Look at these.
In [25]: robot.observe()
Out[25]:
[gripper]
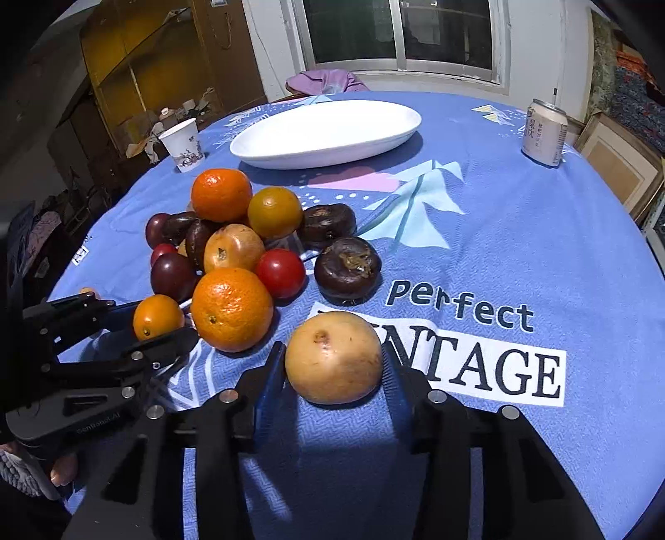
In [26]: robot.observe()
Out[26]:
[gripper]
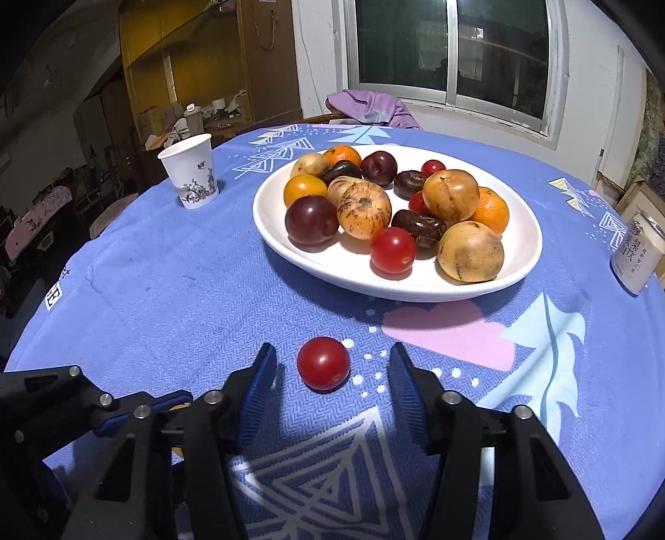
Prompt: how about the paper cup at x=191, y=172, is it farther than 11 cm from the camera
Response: Yes.

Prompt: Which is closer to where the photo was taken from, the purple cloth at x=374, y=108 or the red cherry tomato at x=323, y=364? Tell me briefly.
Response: Closer: the red cherry tomato

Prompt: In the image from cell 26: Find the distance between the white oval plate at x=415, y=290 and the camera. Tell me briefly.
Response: Maybe 12.3 cm.

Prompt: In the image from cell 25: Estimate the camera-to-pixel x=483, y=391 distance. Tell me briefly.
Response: 10.7 cm.

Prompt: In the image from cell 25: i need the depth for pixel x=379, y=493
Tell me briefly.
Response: It's 8.5 cm away.

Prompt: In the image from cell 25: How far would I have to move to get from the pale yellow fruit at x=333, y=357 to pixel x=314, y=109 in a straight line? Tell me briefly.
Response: Around 43.4 cm.

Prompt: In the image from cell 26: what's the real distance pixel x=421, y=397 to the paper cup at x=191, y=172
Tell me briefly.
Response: 31.4 cm

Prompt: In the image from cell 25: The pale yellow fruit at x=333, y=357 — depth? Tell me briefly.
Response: It's 9.8 cm away.

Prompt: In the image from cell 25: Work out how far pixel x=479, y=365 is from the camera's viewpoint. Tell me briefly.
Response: It's roughly 11.6 cm from the lens.

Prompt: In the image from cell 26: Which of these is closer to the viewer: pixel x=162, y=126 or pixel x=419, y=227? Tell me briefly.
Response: Pretty sure it's pixel x=419, y=227.

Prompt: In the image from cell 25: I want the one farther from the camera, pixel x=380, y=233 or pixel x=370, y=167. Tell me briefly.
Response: Pixel x=370, y=167 is more distant.

